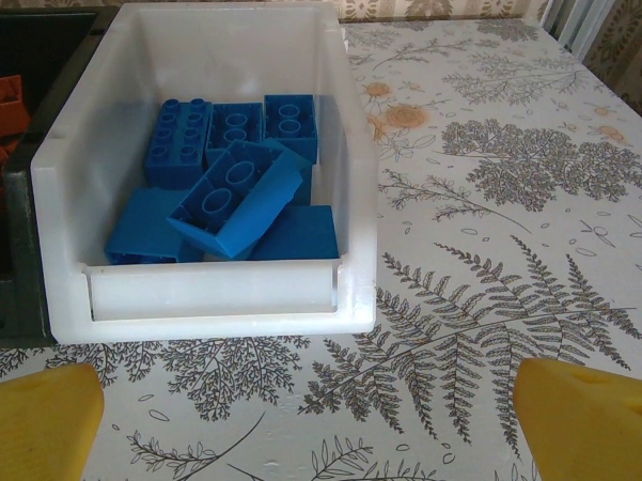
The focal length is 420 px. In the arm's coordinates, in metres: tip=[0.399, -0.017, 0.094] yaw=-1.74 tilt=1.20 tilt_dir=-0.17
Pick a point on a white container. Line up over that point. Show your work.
White container: pixel (215, 289)
Where the gripper would land: (307, 473)
Error right in the image ~ -0.033 m
Error up in the image ~ 0.051 m
Image right, in the arm's axes = (cos(yaw), sin(yaw)) = (cos(-1.74), sin(-1.74)) = (-0.168, -0.986)
Image up, in the arm's axes = (-sin(yaw), cos(yaw)) = (0.986, -0.168)
Move = error right * image right + error up * image up = -0.033 * (-0.168, -0.986) + 0.051 * (0.986, -0.168) = (0.056, 0.024) m
New position = tip + move = (0.399, -0.017) + (0.056, 0.024) = (0.455, 0.007) m
Distance to move = sqrt(0.056**2 + 0.024**2) = 0.061 m
Lined up before moving (within 0.02 m)? 0.061 >= 0.02, so no
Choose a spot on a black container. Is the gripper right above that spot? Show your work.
Black container: pixel (11, 314)
Where the gripper would land: (307, 473)
Error right in the image ~ -0.108 m
Error up in the image ~ 0.043 m
Image right, in the arm's axes = (cos(yaw), sin(yaw)) = (cos(-1.74), sin(-1.74)) = (-0.168, -0.986)
Image up, in the arm's axes = (-sin(yaw), cos(yaw)) = (0.986, -0.168)
Move = error right * image right + error up * image up = -0.108 * (-0.168, -0.986) + 0.043 * (0.986, -0.168) = (0.061, 0.099) m
New position = tip + move = (0.399, -0.017) + (0.061, 0.099) = (0.460, 0.082) m
Distance to move = sqrt(0.061**2 + 0.099**2) = 0.116 m
Lined up (within 0.02 m)? 0.116 >= 0.02, so no
